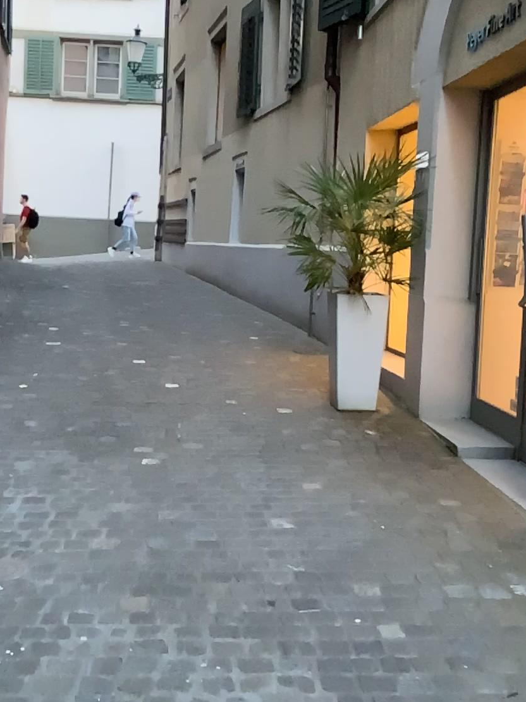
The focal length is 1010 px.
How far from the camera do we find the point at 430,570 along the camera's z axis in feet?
11.7

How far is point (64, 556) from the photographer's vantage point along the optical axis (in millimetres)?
3519

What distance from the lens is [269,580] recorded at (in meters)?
3.43

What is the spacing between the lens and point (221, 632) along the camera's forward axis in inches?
119

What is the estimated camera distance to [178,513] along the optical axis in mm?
4018

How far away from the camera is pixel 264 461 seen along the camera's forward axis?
4.79m

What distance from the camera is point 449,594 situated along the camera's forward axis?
3.39 metres

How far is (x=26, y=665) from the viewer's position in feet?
9.05
